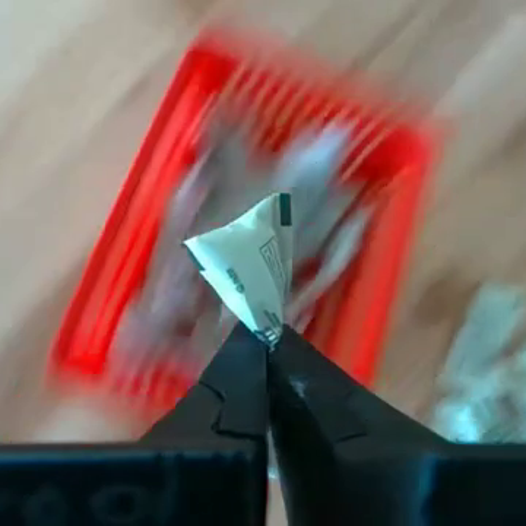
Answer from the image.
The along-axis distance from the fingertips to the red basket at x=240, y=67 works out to 17.4 centimetres.
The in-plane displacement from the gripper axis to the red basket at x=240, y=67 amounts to 0.3 centimetres left and 6.9 centimetres up.
